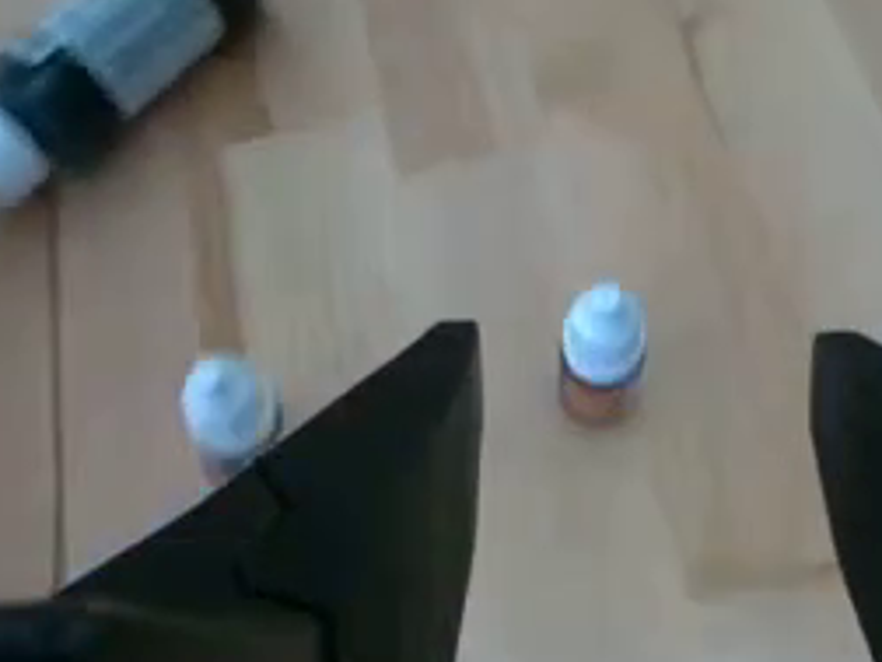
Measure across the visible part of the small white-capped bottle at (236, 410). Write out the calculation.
Actual size ~ 1.9 cm
Opposite edges: (187, 429), (278, 394)
Size in pixels = sqrt((278 - 187)**2 + (429 - 394)**2) = 97 px
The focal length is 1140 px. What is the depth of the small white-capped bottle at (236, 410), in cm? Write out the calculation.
Distance from the camera = focal length * actual size / size in pixels = 1140 * 1.9 / 97 = 22.3 cm
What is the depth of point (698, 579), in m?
0.244
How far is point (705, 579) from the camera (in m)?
0.244
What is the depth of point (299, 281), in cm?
28.2
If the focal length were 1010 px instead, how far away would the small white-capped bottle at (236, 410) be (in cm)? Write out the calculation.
Distance from the camera = focal length * actual size / size in pixels = 1010 * 1.9 / 97 = 19.8 cm
